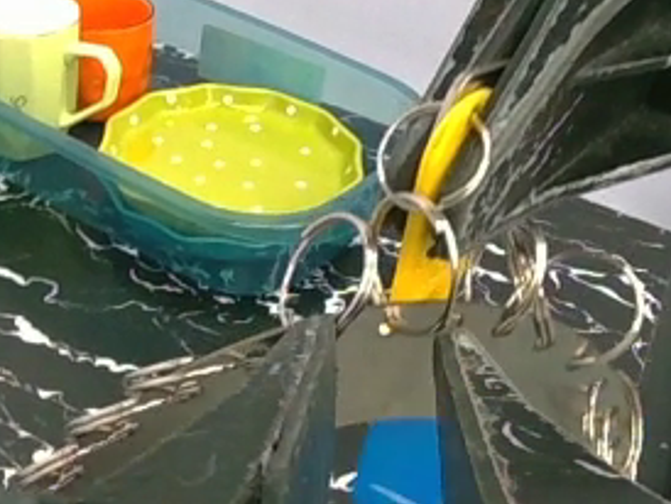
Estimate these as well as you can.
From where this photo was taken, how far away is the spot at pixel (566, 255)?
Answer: 29.2 inches
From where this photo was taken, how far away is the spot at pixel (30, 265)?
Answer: 25.6 inches
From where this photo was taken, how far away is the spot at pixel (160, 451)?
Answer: 3.8 inches
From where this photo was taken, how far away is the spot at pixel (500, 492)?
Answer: 3.3 inches
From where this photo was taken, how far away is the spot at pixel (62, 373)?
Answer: 22.8 inches
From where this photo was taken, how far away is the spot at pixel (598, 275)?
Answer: 29.0 inches
